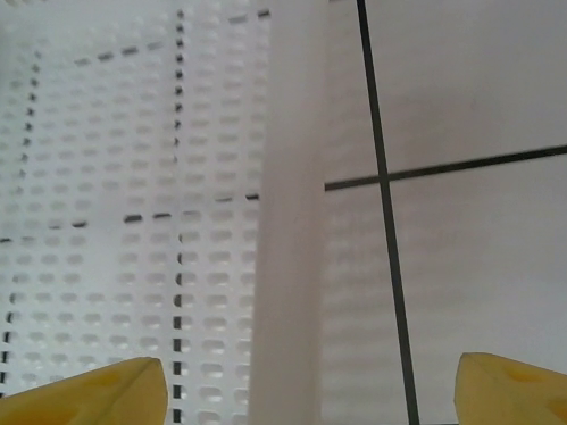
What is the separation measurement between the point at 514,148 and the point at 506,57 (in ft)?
0.137

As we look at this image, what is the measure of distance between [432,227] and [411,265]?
0.017 metres

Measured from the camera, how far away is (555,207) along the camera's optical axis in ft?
0.547

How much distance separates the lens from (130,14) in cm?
24.8

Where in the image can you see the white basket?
[289,164]

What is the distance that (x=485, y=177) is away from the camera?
0.176 metres

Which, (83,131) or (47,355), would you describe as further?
(83,131)

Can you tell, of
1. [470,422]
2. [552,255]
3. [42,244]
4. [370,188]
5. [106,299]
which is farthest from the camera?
[42,244]

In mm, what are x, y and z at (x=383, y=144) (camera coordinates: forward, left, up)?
(194, -44, 29)

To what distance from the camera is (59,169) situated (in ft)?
0.809

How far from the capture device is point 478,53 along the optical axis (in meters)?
0.189

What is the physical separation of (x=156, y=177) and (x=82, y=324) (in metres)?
0.079

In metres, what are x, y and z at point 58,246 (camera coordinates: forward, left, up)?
(0.235, 0.116, -0.017)

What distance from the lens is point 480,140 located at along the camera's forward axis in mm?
180

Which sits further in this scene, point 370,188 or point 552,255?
point 370,188

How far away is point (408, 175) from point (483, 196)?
0.101 feet

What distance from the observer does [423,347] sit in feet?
0.553

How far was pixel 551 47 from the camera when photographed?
18.3cm
